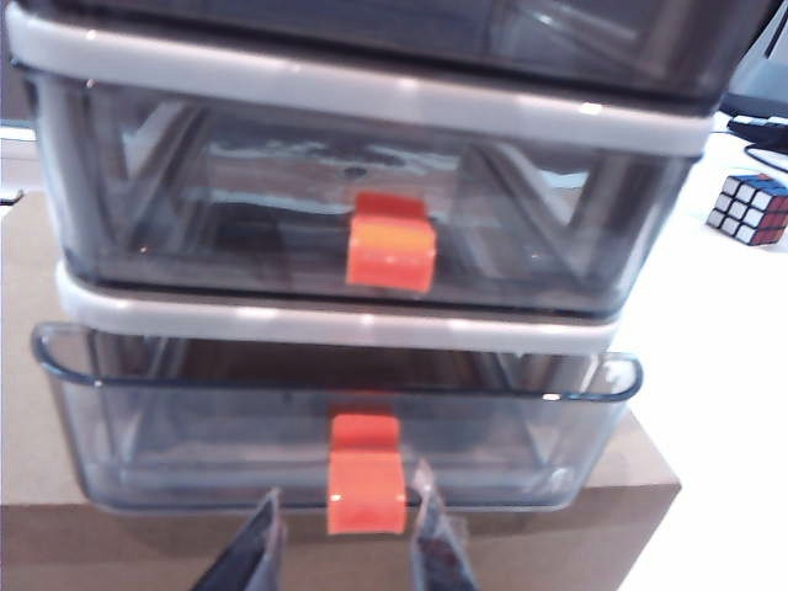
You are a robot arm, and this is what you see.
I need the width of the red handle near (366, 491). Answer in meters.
Close to 0.017 m.
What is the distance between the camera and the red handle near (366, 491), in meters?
0.121 m from the camera.
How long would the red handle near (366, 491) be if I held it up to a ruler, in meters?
Probably 0.026 m.
